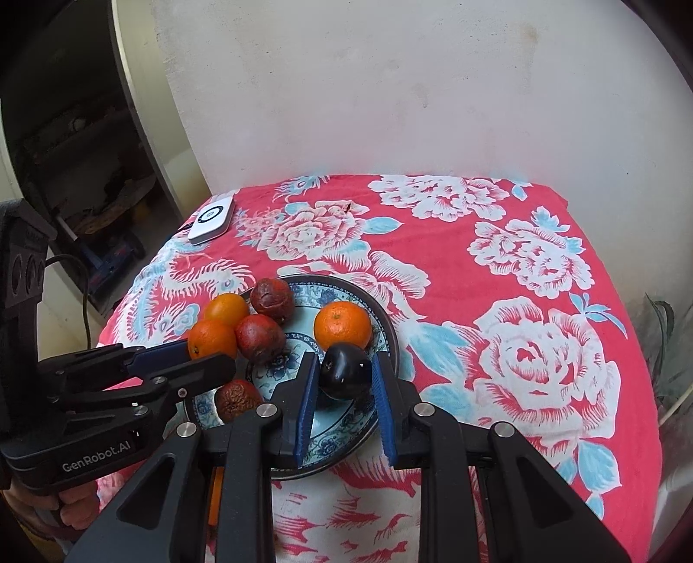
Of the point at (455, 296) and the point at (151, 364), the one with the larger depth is the point at (455, 296).
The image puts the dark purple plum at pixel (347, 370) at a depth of 0.12 meters.
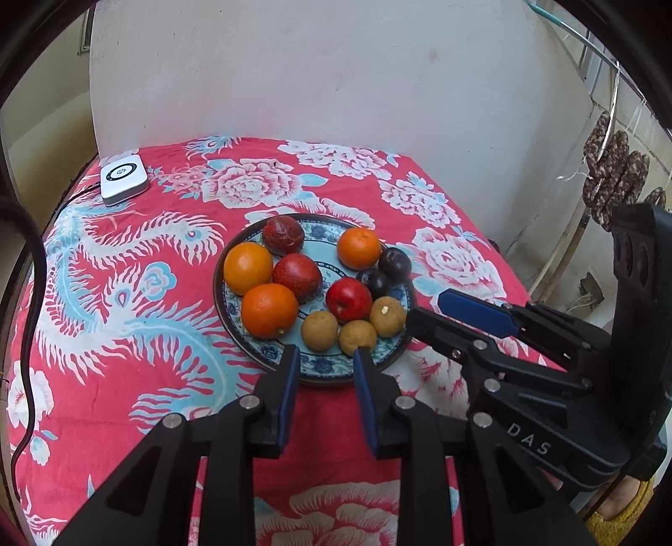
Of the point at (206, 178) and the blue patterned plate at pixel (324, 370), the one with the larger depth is the point at (206, 178).
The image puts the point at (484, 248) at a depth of 0.30 meters.
